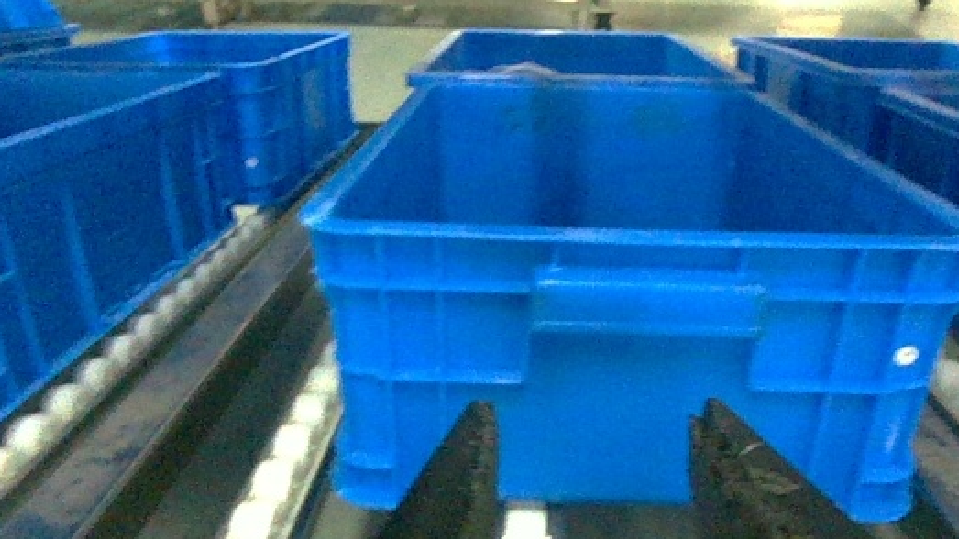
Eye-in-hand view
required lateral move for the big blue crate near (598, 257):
right
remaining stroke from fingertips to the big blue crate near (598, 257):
206 millimetres
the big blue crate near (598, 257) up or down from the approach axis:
down
